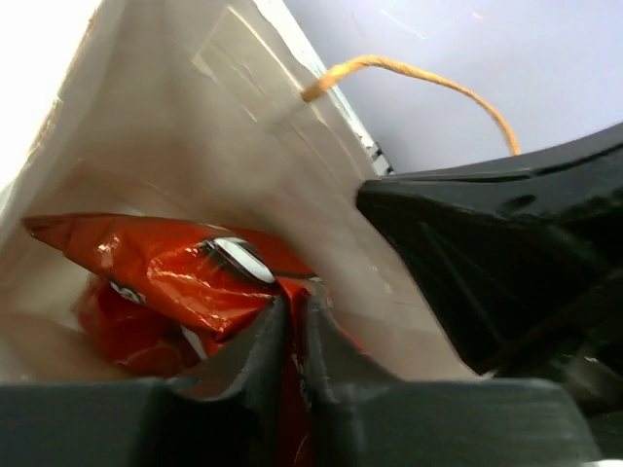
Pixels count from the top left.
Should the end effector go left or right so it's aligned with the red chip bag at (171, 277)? Should be left.
